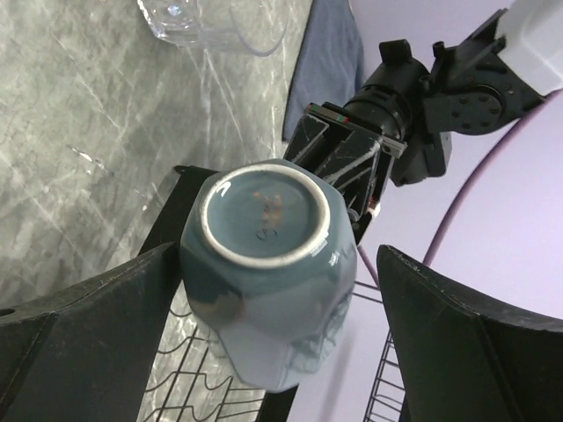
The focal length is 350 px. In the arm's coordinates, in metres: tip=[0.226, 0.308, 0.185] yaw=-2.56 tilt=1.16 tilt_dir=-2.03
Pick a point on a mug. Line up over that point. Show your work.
Mug: pixel (268, 255)
Where the gripper would land: (41, 190)
Offset right in the image ~ -0.026 m (measured parallel to the ground, though from here the point appears right of the landing spot)
Offset up in the image ~ 0.015 m (measured parallel to the ground, though from here the point appears below the landing spot)
Image right, in the arm's axes = (cos(yaw), sin(yaw)) = (cos(-2.56), sin(-2.56)) = (-0.836, -0.549)
Image up, in the arm's axes = (-sin(yaw), cos(yaw)) = (0.549, -0.836)
Move = offset right * image right + offset up * image up = -0.026 * (-0.836, -0.549) + 0.015 * (0.549, -0.836) = (0.030, 0.002) m
New position = tip + move = (0.226, 0.308) + (0.030, 0.002) = (0.256, 0.310) m
Length of the move = sqrt(0.030**2 + 0.002**2) = 0.030 m
Lined up already (within 0.02 m)? 0.030 >= 0.02, so no
